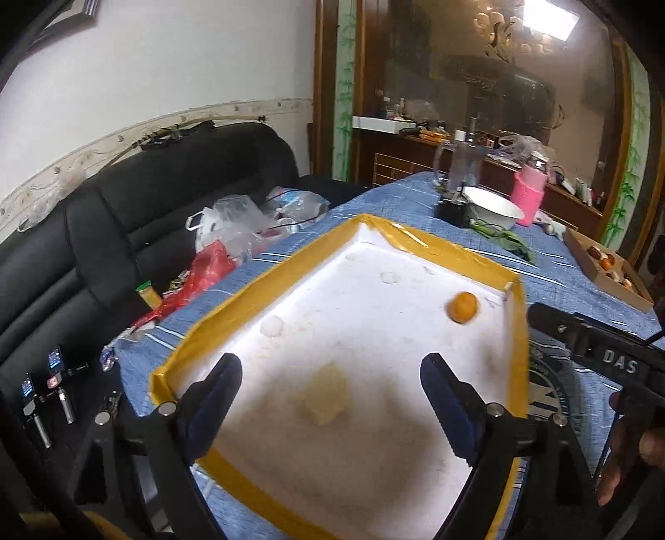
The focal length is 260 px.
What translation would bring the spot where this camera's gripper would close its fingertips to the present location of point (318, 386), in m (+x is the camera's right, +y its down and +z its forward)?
(-0.009, 0.040, 0.051)

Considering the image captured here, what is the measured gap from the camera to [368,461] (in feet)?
0.45

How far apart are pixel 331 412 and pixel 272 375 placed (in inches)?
2.10

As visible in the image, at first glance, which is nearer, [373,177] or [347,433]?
[347,433]

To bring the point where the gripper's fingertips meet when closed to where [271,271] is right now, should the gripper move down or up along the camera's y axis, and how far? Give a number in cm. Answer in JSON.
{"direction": "up", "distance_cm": 4.8}

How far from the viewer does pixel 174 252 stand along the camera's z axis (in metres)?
0.72

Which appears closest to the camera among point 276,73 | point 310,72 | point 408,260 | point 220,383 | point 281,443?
point 220,383

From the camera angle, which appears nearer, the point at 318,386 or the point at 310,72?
the point at 318,386

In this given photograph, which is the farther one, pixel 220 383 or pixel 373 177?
pixel 373 177

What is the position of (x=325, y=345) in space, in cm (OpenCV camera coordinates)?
(-0.4, 5.0, 21.1)

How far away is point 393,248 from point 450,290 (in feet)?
0.31

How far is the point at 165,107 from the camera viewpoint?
0.69 meters

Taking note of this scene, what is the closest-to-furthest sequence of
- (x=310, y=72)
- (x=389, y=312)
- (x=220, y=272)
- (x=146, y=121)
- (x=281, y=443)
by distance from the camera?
(x=281, y=443) < (x=389, y=312) < (x=220, y=272) < (x=146, y=121) < (x=310, y=72)

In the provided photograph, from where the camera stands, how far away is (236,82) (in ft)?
2.92

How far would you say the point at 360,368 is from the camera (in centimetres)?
19.6

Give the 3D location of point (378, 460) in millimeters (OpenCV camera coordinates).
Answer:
(31, 114, 138)

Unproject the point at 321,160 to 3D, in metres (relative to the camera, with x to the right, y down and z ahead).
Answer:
(-0.048, -0.715, 1.330)

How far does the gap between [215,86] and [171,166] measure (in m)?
0.52

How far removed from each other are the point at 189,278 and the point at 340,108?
47.19 inches

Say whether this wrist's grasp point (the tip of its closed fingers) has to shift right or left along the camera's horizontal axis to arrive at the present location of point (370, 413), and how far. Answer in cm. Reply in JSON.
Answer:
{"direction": "right", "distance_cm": 2.9}

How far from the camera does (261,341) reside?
0.679ft

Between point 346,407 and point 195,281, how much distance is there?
0.51m

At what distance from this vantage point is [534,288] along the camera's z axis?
29.2 cm

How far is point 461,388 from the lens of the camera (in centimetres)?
7.8

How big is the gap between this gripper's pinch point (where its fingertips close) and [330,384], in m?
0.07

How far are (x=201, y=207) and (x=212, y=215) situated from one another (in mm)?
130

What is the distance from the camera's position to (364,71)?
0.86 meters
